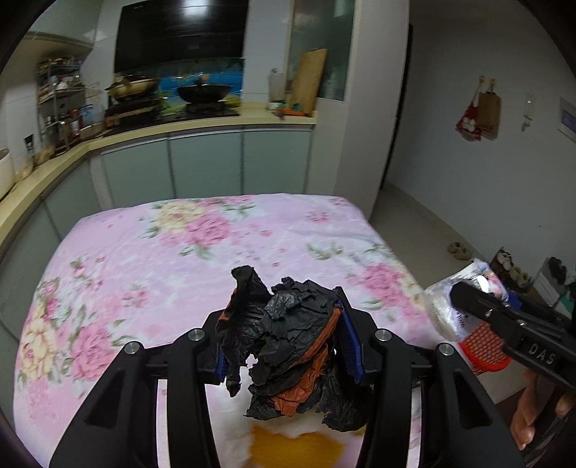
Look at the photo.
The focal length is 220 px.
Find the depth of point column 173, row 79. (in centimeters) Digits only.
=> 102.1
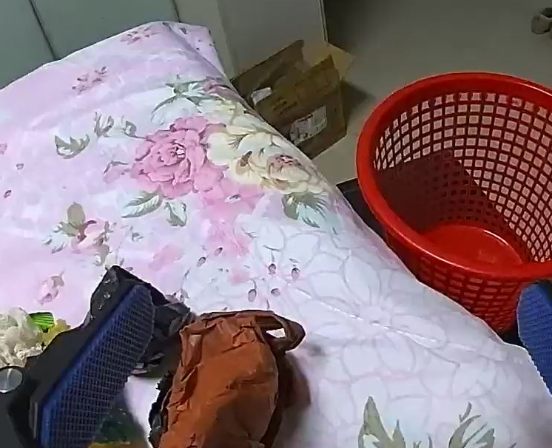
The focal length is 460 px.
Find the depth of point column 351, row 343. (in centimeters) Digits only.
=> 21.5
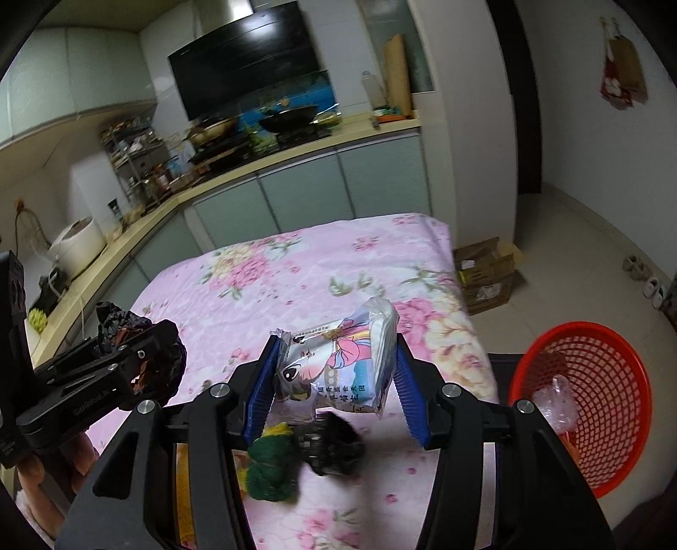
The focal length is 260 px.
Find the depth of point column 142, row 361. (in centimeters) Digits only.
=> 12.3
